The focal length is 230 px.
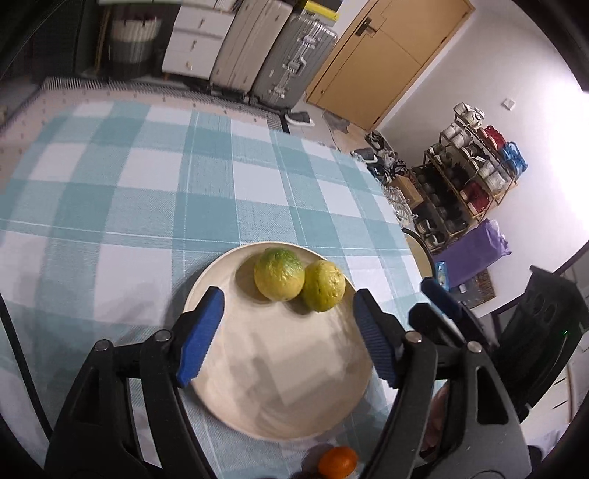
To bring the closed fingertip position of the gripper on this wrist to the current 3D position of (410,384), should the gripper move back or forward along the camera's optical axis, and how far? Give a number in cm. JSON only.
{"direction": "back", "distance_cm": 7.9}

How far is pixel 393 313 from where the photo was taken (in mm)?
296

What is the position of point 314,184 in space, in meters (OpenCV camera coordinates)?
(0.043, -0.077, 0.372)

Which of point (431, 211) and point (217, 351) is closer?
point (217, 351)

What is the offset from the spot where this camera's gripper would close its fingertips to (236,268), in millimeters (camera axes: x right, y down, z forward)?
(-50, 1, 81)

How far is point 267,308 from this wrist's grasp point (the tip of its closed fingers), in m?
0.09

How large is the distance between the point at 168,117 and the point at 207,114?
7.5 centimetres

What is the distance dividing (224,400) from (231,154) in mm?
307

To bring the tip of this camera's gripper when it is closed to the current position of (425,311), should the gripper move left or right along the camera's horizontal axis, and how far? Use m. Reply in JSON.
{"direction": "right", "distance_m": 0.092}

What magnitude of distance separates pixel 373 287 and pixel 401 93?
7.985 ft

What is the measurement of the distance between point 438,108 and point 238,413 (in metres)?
2.48

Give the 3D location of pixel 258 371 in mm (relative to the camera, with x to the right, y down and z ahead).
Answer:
(-27, 126, 173)

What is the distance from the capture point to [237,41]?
0.97 metres

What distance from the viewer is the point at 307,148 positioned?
1.419 feet

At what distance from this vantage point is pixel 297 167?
376 mm

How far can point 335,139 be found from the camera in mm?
1698

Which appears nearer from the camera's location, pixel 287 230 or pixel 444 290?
pixel 444 290

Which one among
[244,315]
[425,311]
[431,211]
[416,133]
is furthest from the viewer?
[416,133]

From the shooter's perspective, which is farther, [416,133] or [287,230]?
[416,133]

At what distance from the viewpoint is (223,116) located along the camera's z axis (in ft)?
1.19

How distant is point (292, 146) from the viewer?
0.41m

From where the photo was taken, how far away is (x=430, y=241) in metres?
1.43

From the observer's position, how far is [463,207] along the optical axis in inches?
50.93

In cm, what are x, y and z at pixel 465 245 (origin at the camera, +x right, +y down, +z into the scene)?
(114.9, 9.4, 114.2)

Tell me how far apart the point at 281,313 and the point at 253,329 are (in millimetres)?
34

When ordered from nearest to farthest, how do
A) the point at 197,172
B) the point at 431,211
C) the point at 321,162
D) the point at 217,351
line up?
the point at 217,351
the point at 197,172
the point at 321,162
the point at 431,211

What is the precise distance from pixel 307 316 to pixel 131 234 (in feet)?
0.66
